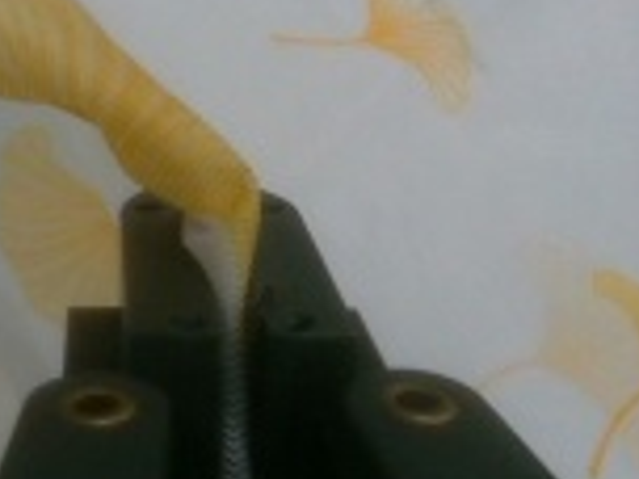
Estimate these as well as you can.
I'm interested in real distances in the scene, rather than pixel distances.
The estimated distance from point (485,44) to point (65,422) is 23 centimeters.
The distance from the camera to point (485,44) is 28 centimeters.
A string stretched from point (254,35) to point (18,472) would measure 19 centimeters.
